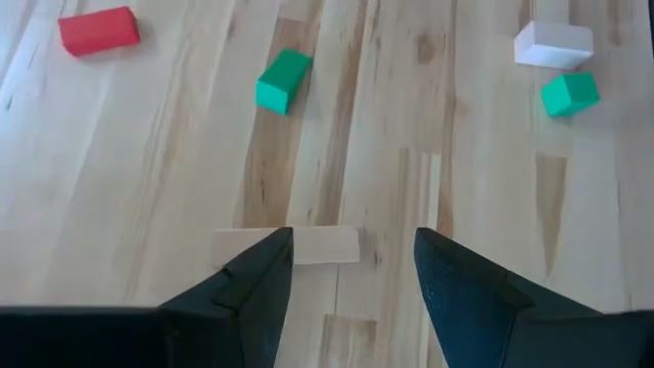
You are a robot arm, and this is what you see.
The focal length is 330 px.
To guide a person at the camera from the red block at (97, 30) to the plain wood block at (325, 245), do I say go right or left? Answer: right
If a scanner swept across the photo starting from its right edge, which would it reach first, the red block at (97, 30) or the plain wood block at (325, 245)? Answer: the plain wood block
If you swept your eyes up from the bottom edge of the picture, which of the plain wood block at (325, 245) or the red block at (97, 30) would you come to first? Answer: the plain wood block
